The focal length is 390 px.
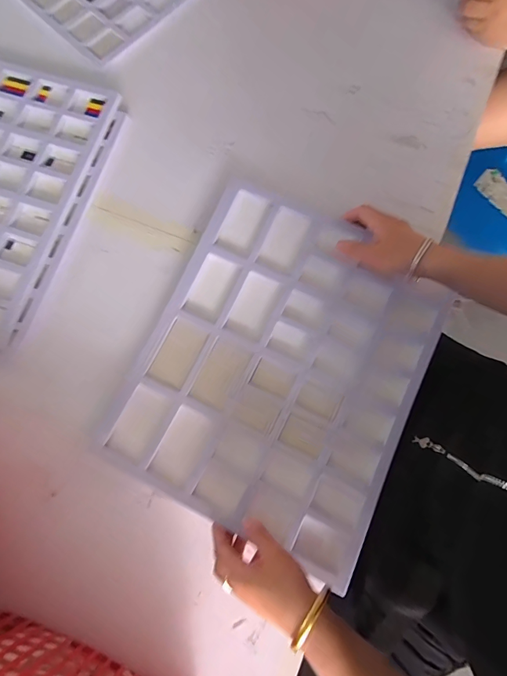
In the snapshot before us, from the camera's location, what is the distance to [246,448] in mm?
481

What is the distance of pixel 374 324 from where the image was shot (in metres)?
0.514

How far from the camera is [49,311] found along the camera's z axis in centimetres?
54.6

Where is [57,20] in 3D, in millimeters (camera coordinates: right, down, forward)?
(-327, -531, 645)

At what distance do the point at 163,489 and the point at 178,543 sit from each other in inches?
3.37

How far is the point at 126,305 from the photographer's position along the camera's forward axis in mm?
563

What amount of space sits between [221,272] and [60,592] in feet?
1.471

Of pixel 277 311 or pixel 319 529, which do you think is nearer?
pixel 319 529

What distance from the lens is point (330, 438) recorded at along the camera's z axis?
0.481m

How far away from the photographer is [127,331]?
1.825 feet

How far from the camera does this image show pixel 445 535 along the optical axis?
15.22 inches

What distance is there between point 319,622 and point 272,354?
0.952ft

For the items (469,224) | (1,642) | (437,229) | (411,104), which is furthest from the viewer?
(469,224)

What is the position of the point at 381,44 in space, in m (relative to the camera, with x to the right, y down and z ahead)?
(0.213, -0.486, 0.638)

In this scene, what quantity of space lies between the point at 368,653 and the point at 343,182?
57.3 cm

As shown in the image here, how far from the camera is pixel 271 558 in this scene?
1.241 ft

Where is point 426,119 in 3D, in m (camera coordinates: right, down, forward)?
(0.269, -0.341, 0.602)

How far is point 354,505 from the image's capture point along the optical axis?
45.2 centimetres

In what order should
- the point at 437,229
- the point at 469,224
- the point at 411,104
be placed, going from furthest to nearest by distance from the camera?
the point at 469,224 > the point at 411,104 > the point at 437,229

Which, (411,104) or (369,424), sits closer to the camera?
(369,424)

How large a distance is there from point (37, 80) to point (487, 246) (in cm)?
113.7

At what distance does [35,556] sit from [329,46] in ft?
2.786
